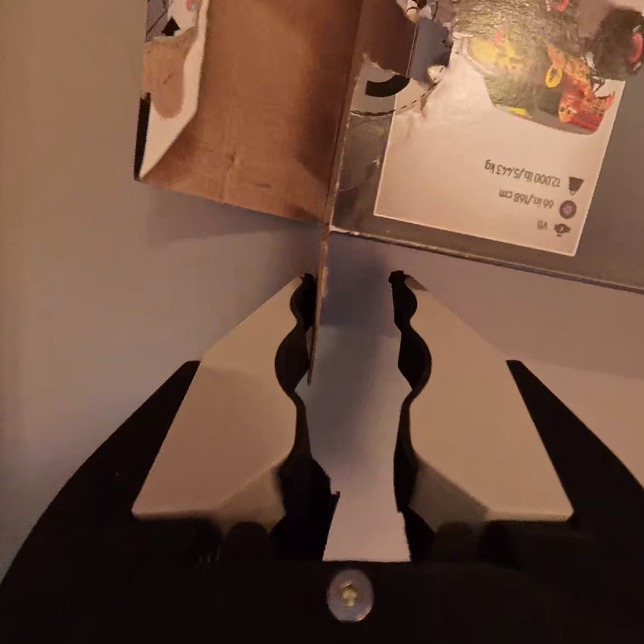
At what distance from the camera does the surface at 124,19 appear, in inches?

5.9in from the camera.

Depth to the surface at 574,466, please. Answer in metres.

It's roughly 0.066m from the lens.

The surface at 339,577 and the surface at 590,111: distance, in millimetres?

approx 108mm

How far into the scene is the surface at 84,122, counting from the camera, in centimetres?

Close to 15.7cm.

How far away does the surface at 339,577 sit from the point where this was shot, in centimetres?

About 5.2cm.

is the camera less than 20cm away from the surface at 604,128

Yes

